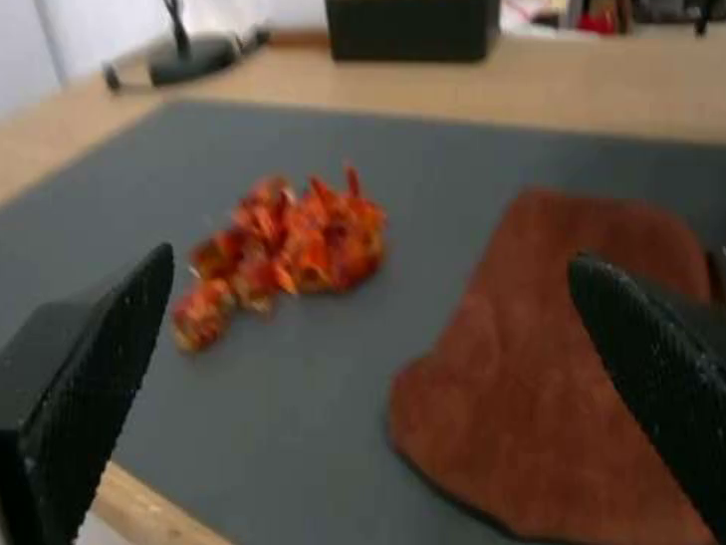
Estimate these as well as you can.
<question>What's the distance to the point at (309, 226) from the camera position?
1) 0.359 meters
2) 0.716 meters
3) 0.181 meters</question>
<answer>1)</answer>
<question>Estimate how far the shrimp seen at (287, 248) lies from the rust-red towel seen at (565, 377) in the physical scene.
1) 0.838 meters
2) 1.708 meters
3) 0.411 meters
4) 0.202 meters</question>
<answer>4)</answer>
<question>Distance of the dark grey mat seen at (147, 178) from the lens?
1) 1.052 meters
2) 0.512 meters</question>
<answer>2)</answer>
<question>Looking at this photo, what's the depth of the rust-red towel seen at (565, 377)?
1) 0.543 meters
2) 0.244 meters
3) 0.364 meters
4) 0.163 meters</question>
<answer>2)</answer>
<question>checking depth order, the point at (547, 424) or the shrimp seen at (287, 248) nearer the camera?
1) the shrimp seen at (287, 248)
2) the point at (547, 424)</question>
<answer>2)</answer>
